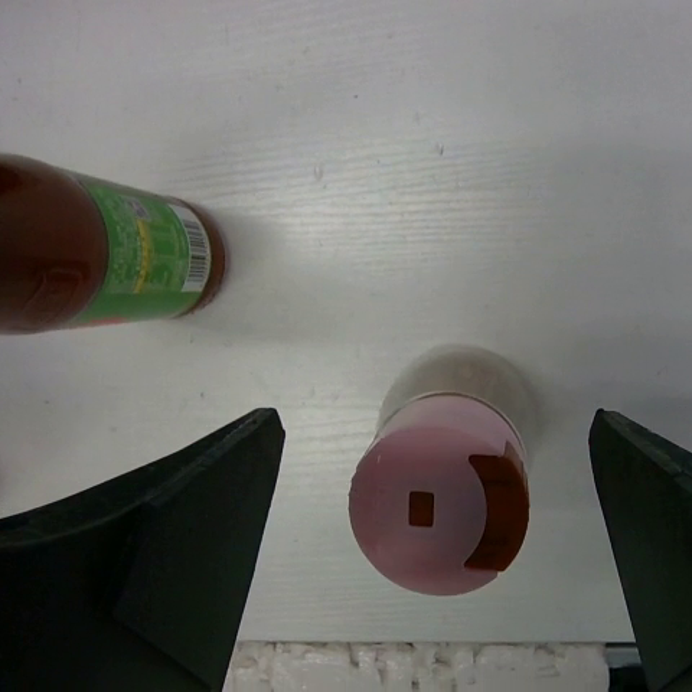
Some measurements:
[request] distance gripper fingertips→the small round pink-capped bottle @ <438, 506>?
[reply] Approx. 21 millimetres
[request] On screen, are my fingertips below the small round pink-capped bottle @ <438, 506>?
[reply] No
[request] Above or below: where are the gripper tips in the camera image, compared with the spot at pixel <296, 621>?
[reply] Above
